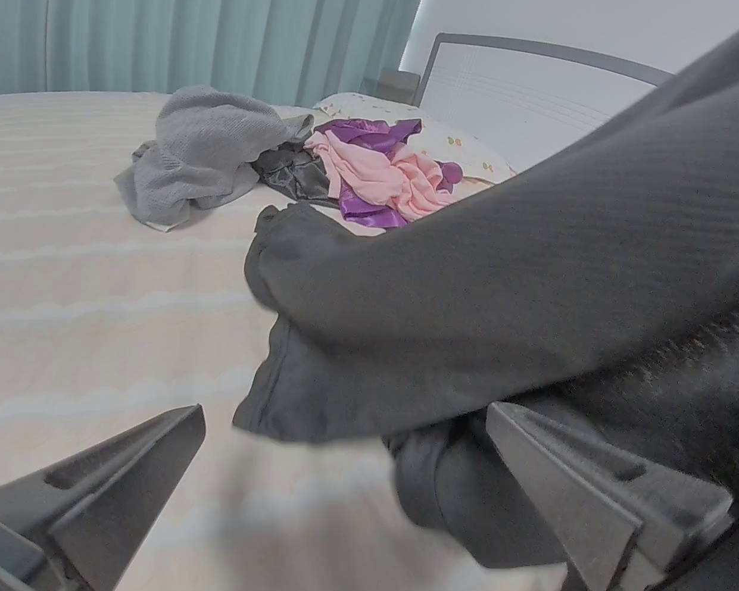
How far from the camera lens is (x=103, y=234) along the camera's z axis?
22.7cm

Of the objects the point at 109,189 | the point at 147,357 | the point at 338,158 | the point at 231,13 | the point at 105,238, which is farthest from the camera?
the point at 231,13

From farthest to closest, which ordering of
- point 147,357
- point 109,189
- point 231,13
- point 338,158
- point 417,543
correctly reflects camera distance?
point 231,13 → point 338,158 → point 109,189 → point 147,357 → point 417,543

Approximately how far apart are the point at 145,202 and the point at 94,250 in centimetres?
6.6

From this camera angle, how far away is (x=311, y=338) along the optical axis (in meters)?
0.184

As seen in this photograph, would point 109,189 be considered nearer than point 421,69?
Yes

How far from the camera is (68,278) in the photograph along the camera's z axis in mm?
179

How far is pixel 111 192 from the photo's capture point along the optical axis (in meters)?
0.278

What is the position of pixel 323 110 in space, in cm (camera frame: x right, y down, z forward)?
(-16.6, -69.2, 102.3)

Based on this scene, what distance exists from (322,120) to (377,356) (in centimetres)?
97.5

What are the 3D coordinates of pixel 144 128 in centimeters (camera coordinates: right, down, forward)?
(-45.3, -33.0, 47.0)

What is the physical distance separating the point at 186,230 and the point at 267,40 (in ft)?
4.398

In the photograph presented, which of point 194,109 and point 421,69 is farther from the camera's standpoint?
point 421,69

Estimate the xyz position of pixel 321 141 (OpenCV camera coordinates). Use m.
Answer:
(-0.069, -0.226, 0.418)

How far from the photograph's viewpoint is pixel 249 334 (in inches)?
8.30

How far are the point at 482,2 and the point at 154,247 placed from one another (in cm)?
136.5

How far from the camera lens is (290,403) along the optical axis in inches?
6.70

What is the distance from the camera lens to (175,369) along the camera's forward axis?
0.170 metres

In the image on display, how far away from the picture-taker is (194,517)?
11.6 cm

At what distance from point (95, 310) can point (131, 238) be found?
9.5cm

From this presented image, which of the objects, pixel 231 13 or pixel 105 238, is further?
pixel 231 13

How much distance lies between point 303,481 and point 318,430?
29 millimetres

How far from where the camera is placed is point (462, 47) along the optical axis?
935 millimetres
